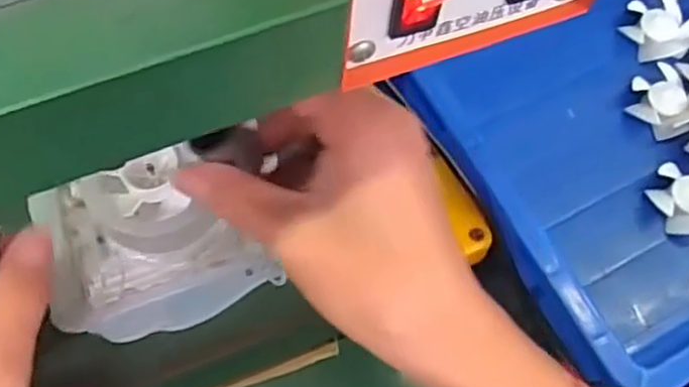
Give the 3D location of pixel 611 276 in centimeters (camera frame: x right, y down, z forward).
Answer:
(15.6, 4.8, 42.9)

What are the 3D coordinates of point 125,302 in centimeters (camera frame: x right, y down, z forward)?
(-10.3, 5.1, 34.9)

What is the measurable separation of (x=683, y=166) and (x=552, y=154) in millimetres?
79

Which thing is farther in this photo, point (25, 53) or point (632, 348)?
point (632, 348)

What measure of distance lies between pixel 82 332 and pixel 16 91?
0.709 feet

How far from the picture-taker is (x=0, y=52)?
0.508ft

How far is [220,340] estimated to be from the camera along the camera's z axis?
0.369 meters

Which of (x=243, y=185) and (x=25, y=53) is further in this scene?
(x=243, y=185)

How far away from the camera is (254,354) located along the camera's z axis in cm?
37.9

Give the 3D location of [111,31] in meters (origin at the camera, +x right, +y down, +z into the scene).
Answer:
(-0.049, -0.034, 0.155)

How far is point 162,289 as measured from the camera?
35.5 centimetres

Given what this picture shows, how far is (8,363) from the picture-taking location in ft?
0.859

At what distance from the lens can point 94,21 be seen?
0.156 metres

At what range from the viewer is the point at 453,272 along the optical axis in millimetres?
254

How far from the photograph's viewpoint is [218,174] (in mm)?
273

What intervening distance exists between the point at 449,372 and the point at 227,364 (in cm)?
16.1

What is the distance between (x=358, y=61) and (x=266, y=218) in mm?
84

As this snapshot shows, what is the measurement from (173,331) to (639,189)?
283mm

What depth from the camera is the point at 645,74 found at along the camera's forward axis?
46.9 centimetres

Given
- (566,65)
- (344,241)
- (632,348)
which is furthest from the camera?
(566,65)

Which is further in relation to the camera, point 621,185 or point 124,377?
point 621,185

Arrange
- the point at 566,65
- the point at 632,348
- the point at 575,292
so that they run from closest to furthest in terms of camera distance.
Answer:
the point at 575,292, the point at 632,348, the point at 566,65
